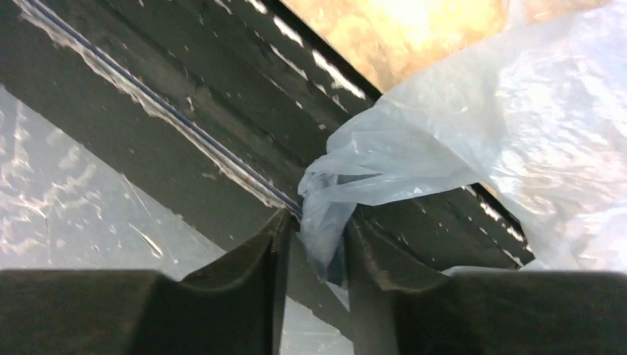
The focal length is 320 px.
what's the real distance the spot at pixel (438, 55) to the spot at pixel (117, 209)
0.177 m
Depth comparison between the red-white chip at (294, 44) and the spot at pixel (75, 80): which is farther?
not visible
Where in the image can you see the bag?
(480, 133)
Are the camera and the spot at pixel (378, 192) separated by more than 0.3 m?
no
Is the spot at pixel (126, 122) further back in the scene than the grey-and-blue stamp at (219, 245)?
no grey-and-blue stamp visible
